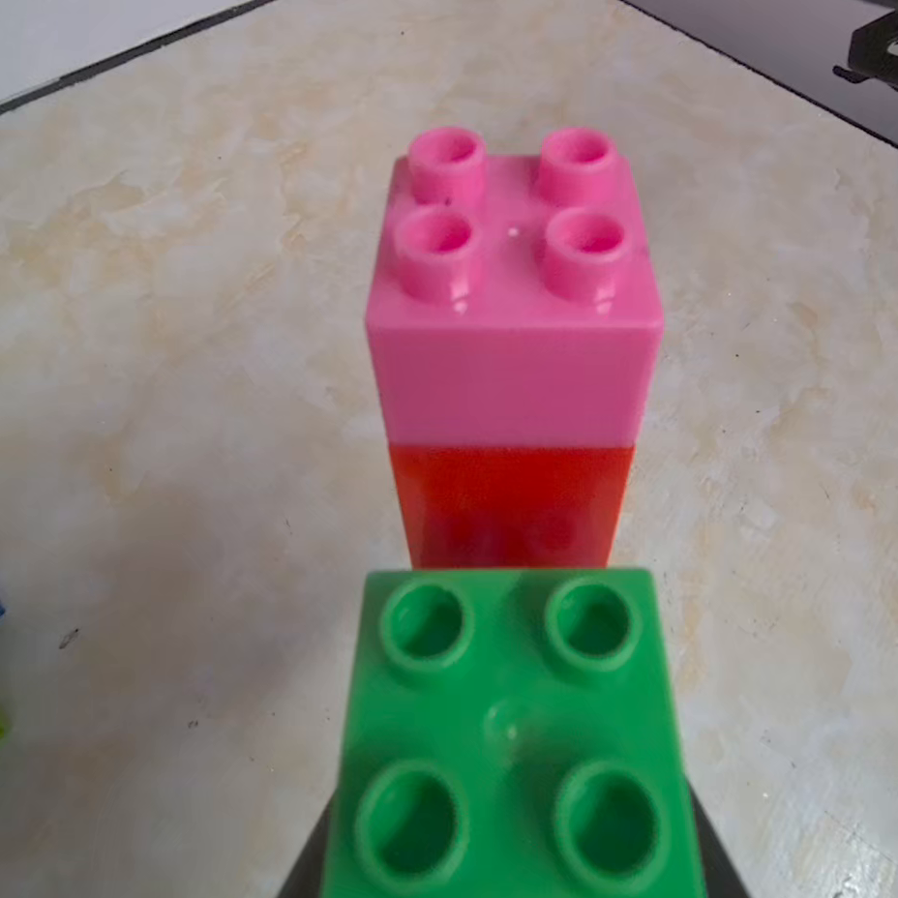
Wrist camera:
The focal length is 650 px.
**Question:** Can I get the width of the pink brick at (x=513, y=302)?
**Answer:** 3.1 cm or so.

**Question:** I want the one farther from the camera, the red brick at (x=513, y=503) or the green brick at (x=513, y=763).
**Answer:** The red brick is the farther one.

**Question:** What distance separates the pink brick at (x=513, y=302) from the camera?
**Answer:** Somewhere near 7.0 cm.

